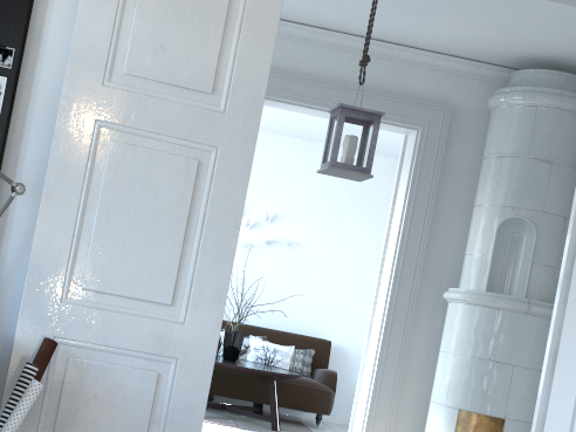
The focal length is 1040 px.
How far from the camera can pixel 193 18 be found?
11.4ft

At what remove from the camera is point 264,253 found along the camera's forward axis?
34.9 ft

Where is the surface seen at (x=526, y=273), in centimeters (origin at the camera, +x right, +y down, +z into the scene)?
(142, 35, 631)

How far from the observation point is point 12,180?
3275 mm

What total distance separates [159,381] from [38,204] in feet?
2.38

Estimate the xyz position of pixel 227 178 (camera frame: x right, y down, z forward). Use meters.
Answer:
(-0.20, -0.12, 3.49)

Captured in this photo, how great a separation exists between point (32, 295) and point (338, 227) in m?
7.61

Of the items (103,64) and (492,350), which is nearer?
(103,64)

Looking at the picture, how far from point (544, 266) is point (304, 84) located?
1.86 m

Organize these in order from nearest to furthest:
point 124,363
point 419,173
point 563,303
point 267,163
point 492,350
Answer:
1. point 124,363
2. point 563,303
3. point 492,350
4. point 419,173
5. point 267,163

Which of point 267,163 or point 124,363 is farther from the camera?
point 267,163

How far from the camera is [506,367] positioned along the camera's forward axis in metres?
6.16

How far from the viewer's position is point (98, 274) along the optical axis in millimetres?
3344

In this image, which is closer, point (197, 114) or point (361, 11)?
point (197, 114)

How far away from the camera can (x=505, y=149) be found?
6.44 metres

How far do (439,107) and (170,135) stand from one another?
3.66 metres

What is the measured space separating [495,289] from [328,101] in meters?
1.58

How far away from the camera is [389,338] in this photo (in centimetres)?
665

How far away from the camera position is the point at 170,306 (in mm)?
3418

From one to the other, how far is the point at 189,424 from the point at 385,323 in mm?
3386

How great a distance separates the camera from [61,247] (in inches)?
130

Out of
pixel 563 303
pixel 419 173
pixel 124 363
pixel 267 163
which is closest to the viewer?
pixel 124 363

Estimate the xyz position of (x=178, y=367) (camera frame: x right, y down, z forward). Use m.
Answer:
(-0.36, 0.50, 3.41)
